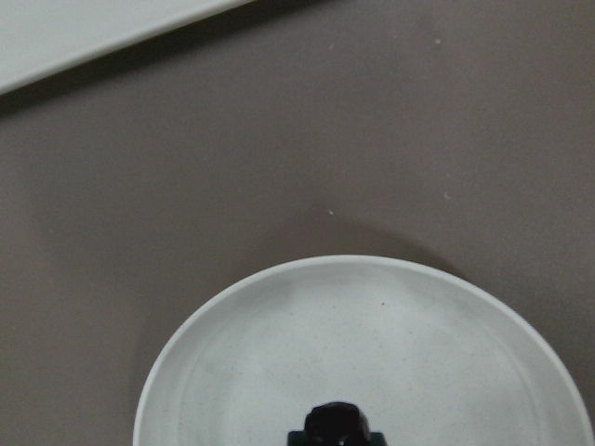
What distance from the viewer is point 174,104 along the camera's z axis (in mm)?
201

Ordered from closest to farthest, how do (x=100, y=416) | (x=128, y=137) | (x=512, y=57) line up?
(x=512, y=57)
(x=128, y=137)
(x=100, y=416)

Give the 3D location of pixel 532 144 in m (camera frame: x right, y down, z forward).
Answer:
(0.101, -0.033, 0.186)

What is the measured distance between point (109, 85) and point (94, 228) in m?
0.069

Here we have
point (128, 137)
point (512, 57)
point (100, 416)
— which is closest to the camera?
point (512, 57)

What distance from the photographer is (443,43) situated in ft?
0.607

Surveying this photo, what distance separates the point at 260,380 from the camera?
0.205 metres

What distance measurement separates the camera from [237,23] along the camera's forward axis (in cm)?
19.3

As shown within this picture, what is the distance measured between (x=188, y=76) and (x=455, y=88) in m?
0.120

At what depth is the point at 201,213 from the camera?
20.6 cm

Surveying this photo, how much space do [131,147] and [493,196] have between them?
0.168 meters

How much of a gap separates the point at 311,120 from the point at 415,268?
8.0 centimetres

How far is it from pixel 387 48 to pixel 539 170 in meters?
0.085

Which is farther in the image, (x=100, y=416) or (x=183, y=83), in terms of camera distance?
(x=100, y=416)

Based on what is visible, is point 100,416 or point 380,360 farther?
point 100,416

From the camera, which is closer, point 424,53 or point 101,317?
point 424,53

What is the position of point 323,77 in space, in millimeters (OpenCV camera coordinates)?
(11, -64, 192)

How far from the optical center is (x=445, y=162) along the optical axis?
0.626 feet

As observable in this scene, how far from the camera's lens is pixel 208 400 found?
20.0 cm

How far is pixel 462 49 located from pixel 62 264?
0.215m

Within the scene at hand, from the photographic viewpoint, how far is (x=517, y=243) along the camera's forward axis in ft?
0.628

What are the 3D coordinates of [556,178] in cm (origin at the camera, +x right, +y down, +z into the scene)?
(11.2, -1.9, 18.6)

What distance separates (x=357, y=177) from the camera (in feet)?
0.643
